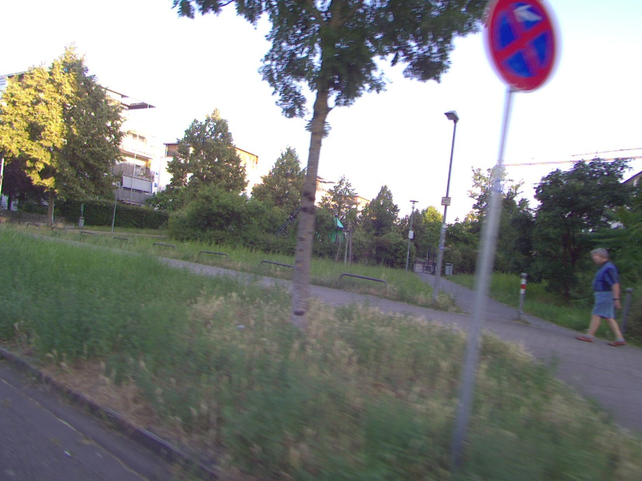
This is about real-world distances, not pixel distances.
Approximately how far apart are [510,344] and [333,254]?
57.9ft

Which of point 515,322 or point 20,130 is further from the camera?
point 20,130

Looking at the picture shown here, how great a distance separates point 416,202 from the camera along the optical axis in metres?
23.1

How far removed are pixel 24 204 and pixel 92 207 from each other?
5025 millimetres

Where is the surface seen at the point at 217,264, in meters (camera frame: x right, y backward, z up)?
(-3.58, -13.93, -0.81)

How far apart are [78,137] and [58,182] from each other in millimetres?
3507

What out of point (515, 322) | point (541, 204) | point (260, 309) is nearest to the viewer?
point (260, 309)

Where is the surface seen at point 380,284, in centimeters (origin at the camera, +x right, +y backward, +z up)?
(188, -1243, -134)

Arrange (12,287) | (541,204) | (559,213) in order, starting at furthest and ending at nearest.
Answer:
(541,204)
(559,213)
(12,287)

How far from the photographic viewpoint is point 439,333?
6151 mm

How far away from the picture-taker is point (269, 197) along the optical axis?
4321 cm

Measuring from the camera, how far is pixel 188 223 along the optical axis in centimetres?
2422

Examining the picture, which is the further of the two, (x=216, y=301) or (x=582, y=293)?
(x=582, y=293)

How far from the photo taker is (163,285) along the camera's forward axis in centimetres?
727

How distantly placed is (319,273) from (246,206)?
12.0 meters

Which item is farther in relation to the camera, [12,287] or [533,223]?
[533,223]

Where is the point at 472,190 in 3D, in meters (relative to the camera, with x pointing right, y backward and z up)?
(29.40, -75.86, 9.32)

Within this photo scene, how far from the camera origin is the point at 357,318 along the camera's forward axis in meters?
6.25

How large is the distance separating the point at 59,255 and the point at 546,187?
1480 centimetres

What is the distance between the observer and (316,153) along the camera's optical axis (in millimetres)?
4920

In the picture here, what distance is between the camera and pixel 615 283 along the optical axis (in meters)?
6.83

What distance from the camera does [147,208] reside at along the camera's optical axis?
143 feet

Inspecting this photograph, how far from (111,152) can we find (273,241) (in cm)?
1162
